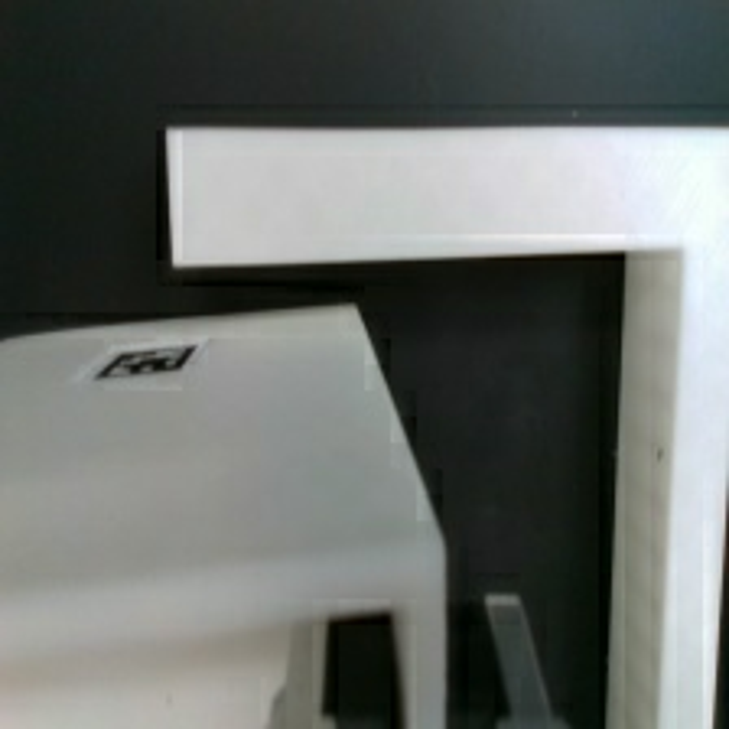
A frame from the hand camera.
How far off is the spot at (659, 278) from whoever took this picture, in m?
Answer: 0.169 m
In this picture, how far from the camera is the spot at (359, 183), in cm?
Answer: 14.3 cm
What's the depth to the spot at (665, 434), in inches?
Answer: 6.6 in
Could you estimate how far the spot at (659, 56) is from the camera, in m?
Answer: 0.181 m
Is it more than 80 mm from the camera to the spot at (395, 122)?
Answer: Yes
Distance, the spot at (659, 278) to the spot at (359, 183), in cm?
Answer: 10.2 cm
